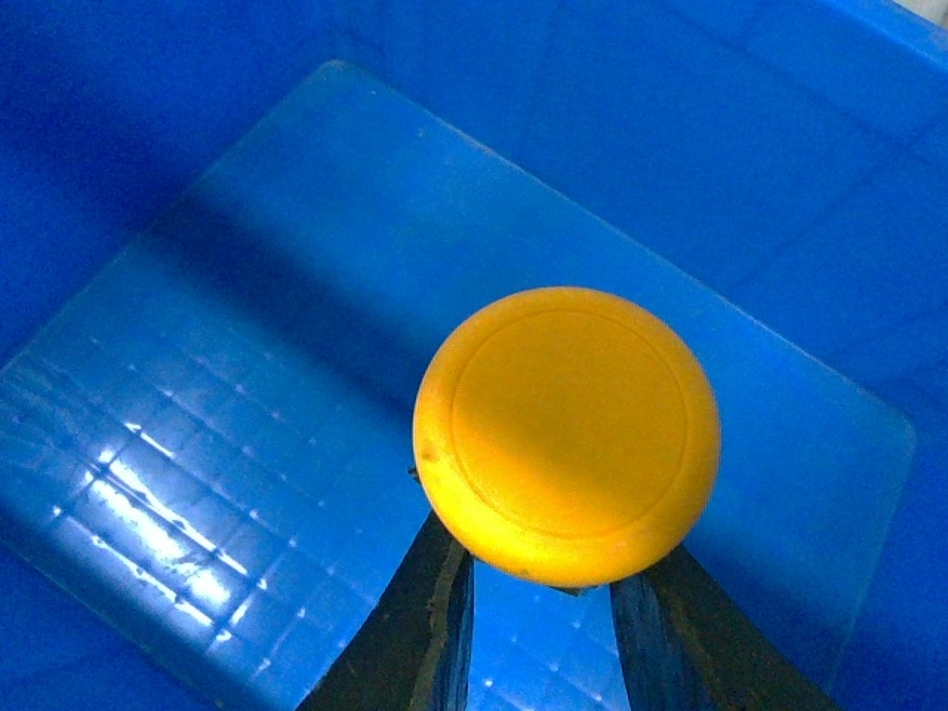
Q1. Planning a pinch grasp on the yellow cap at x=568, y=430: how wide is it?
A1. 3.8 cm

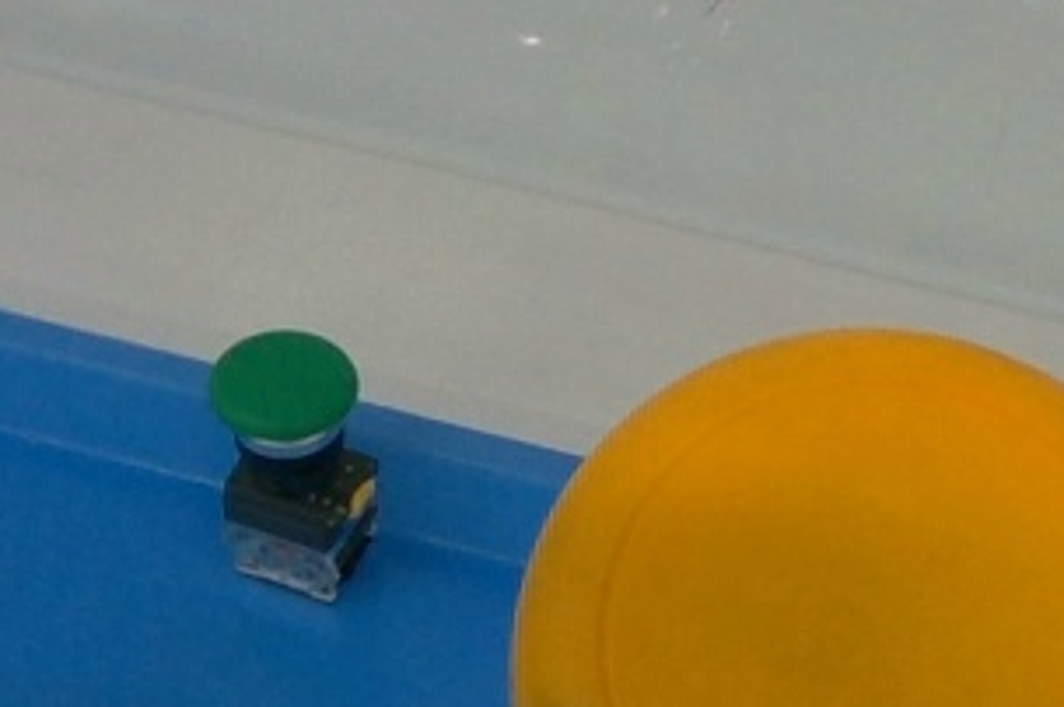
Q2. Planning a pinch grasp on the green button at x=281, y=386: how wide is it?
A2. 3.7 cm

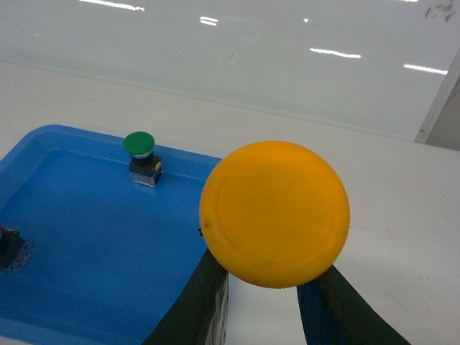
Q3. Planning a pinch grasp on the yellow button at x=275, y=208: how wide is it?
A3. 3.7 cm

